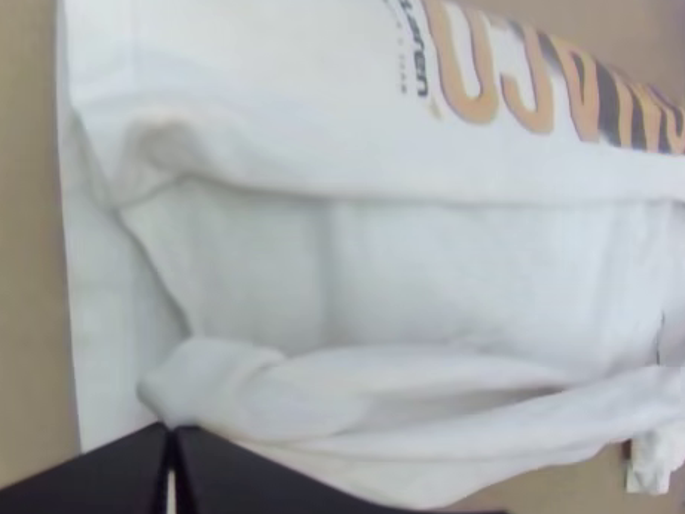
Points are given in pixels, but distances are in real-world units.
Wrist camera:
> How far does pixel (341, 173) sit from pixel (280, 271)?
Approx. 52 mm
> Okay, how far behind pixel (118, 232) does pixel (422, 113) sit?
Approx. 66 mm
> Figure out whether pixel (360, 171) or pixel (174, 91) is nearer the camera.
Pixel (174, 91)
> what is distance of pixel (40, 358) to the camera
Approx. 179 mm
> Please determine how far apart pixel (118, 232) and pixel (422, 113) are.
Approx. 165 mm
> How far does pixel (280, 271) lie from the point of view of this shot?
Approx. 231 mm
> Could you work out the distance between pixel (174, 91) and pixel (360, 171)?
Approx. 93 mm
